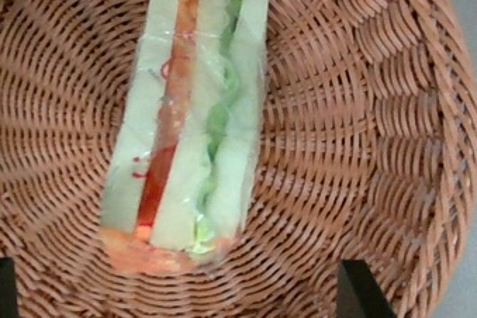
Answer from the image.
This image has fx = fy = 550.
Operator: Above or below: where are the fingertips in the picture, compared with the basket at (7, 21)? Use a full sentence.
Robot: The fingertips appear below the basket at (7, 21) in the picture.
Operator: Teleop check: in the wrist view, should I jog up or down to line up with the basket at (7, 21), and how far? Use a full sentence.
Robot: For the arm to point straight at the basket, its up/down shift in the gripper's own frame is 6.7 centimeters up.
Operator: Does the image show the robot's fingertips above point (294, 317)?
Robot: Yes.
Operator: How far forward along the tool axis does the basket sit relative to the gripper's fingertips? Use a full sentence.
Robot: The basket lies ahead of the gripper tips, along the gripper axis, by 14.6 centimeters.
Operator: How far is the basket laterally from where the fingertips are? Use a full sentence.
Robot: The TCP must translate sideways to align with the basket, by 10.4 centimeters left.
